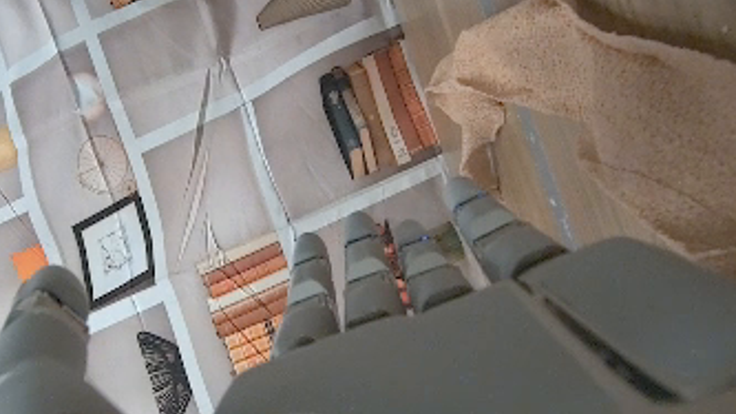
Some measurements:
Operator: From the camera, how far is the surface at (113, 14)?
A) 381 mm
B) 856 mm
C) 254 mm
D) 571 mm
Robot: D)
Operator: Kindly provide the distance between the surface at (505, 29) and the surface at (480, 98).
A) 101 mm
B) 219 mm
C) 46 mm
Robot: A)
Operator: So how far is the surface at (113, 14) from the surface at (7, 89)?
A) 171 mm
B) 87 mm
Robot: A)
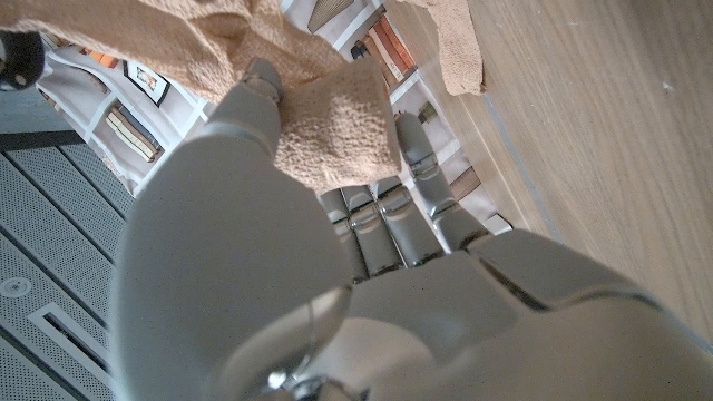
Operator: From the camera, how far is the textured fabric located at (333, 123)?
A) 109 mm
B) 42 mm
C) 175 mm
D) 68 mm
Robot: A)
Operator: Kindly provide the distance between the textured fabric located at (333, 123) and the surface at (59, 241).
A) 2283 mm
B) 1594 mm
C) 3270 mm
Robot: B)
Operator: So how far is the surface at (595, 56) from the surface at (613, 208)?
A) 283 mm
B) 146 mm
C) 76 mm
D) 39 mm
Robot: B)
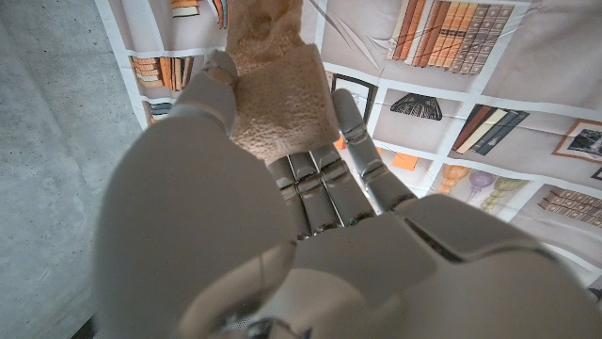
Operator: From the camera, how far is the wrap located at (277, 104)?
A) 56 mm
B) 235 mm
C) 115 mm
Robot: C)
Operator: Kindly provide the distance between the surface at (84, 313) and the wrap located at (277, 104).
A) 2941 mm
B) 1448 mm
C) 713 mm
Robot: B)
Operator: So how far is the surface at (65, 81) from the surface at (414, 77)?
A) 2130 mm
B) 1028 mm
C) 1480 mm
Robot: B)
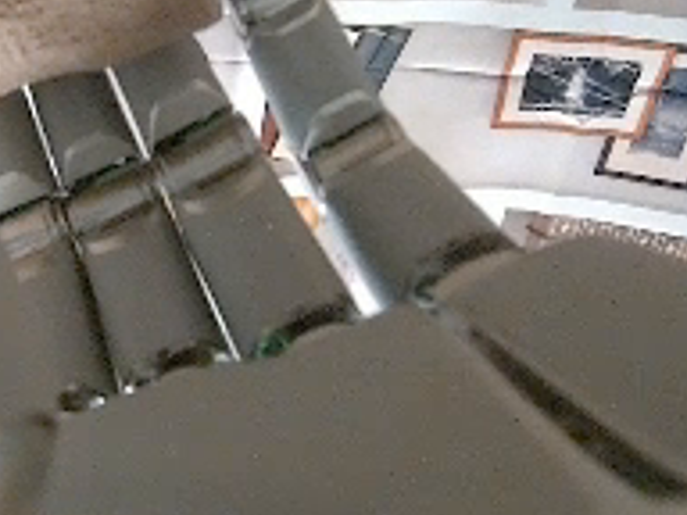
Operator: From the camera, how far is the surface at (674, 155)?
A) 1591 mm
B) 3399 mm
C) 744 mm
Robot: C)
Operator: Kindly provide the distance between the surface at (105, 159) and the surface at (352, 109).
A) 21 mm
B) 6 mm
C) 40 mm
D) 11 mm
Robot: C)
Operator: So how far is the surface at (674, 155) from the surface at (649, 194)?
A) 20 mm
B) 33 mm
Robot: B)
